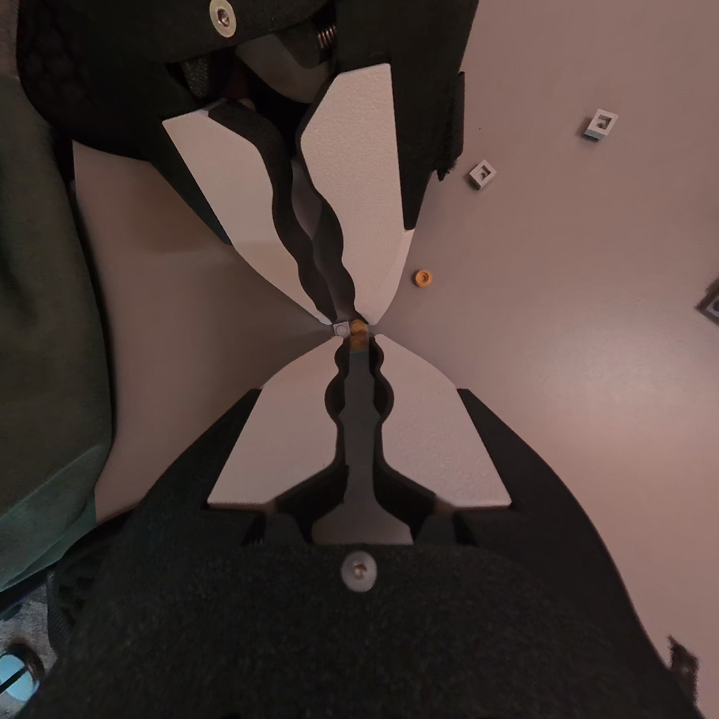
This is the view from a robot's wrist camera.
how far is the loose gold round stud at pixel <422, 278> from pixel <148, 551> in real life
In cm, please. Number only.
13.4
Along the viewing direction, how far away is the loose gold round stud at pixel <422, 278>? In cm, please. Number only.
14.3
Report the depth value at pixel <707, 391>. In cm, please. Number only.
12.4
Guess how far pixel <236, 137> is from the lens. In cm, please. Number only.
8.6
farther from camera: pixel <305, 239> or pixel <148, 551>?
pixel <305, 239>
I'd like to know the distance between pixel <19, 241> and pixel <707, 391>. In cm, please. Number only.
34.1
